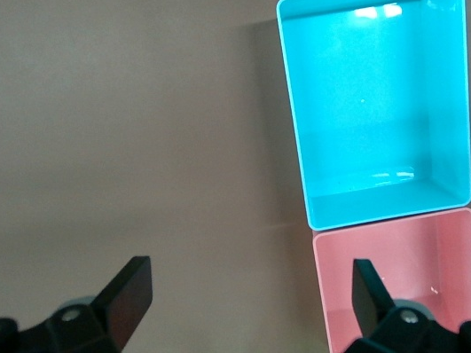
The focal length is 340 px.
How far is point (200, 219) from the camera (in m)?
0.583
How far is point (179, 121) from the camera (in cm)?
54.9
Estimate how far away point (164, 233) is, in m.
0.586
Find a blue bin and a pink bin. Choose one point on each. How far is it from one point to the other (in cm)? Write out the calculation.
Blue bin: at (375, 51), depth ≈ 53.9 cm
Pink bin: at (422, 254), depth ≈ 61.2 cm
Gap across the image ≈ 36.1 cm
Depth gap = 61.2 − 53.9 = 7.3 cm
Total distance = √(gap across the image² + depth gap²) = √(36.1² + 7.3²) = 36.8 cm
